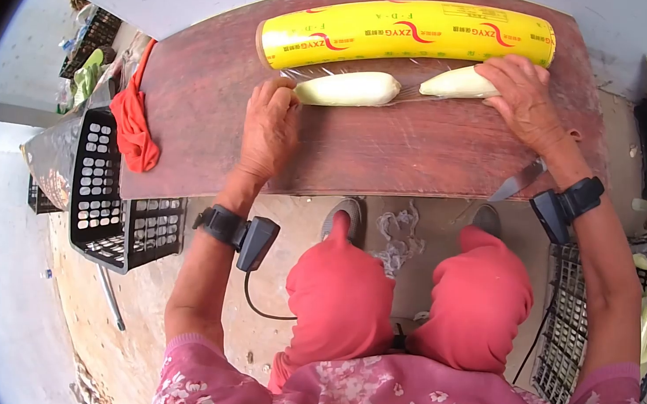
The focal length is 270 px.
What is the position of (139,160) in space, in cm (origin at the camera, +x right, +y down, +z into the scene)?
(-37.3, -8.9, 44.6)

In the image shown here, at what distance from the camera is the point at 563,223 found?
8.83 inches

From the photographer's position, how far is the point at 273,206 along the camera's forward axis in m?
0.720

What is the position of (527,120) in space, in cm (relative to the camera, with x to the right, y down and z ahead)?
(23.3, -10.4, 24.0)

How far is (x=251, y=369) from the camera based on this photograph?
74.5cm

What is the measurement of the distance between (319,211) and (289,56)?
0.419 meters

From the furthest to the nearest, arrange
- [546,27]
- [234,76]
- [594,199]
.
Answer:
[234,76] > [546,27] > [594,199]

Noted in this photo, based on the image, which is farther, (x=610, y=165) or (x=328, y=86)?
(x=610, y=165)

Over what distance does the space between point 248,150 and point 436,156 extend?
246 mm

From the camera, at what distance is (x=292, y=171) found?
1.294 ft

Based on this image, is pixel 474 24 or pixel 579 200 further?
pixel 474 24

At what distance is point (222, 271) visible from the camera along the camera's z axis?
311 millimetres

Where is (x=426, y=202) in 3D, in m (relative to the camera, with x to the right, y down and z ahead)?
(0.245, -0.001, 0.612)

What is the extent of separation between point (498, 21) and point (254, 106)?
33.7 cm

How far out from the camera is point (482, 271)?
0.655 ft

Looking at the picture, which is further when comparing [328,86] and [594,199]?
[328,86]

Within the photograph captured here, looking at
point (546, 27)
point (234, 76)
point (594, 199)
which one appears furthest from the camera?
point (234, 76)

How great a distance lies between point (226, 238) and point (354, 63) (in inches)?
12.11

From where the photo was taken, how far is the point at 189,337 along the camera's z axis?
22.6cm

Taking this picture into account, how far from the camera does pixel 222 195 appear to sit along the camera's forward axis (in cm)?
31.8

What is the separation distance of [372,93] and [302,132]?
0.125 m

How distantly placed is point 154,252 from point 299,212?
46.0 cm

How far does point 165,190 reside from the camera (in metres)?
0.466
